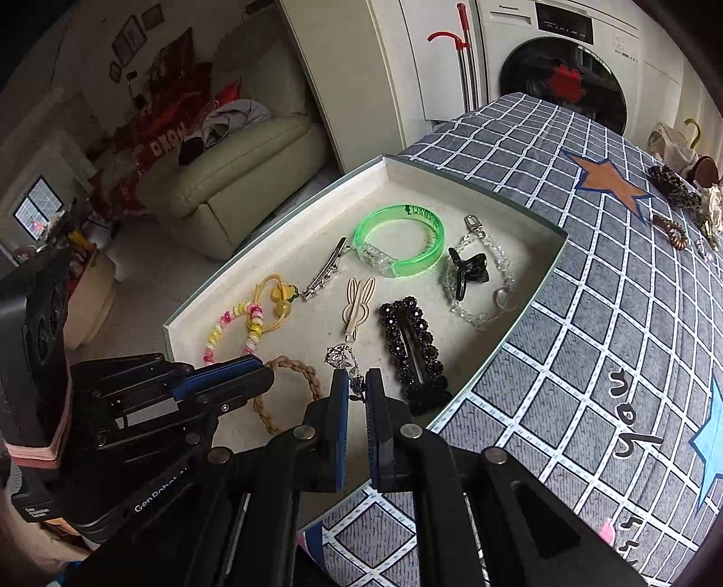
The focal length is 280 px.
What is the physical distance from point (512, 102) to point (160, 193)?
1207 mm

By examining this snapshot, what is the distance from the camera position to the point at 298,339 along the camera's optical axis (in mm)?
209

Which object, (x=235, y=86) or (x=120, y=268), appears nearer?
(x=235, y=86)

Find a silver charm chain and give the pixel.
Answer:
[342,359]

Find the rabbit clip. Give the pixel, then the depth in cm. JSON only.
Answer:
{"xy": [359, 303], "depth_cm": 21.0}

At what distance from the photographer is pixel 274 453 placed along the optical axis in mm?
69

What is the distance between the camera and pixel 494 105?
1.226 feet

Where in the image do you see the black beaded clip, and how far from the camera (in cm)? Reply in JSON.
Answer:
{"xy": [411, 348], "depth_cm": 17.6}

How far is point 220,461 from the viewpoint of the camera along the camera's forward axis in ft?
0.205

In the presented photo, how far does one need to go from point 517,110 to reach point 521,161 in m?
0.228

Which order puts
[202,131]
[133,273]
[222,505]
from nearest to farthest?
[222,505] → [202,131] → [133,273]

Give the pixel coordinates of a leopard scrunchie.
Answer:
(673, 185)

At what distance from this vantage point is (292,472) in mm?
63

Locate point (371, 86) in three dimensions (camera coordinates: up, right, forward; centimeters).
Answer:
(65.6, 5.2, 62.9)

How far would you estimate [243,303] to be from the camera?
0.232 m

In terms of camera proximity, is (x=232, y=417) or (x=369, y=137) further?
(x=369, y=137)

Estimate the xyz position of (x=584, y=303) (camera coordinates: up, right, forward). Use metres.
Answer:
(0.004, 0.181, 0.163)

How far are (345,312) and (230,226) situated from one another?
2.824ft

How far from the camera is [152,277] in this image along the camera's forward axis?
137.0 centimetres

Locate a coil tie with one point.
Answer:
(671, 233)

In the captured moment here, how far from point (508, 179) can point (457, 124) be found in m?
0.160

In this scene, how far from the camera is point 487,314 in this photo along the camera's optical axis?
17.8cm
